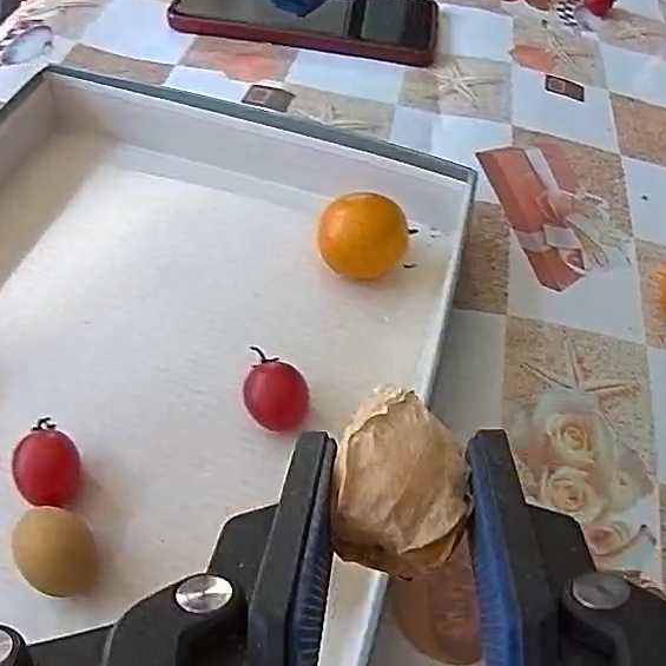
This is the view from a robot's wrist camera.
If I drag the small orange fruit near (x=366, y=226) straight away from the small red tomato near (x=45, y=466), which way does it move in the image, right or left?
right
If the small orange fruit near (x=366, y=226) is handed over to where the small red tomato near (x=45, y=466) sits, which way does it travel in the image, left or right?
left
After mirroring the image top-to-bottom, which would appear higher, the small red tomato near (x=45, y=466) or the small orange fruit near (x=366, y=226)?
the small red tomato
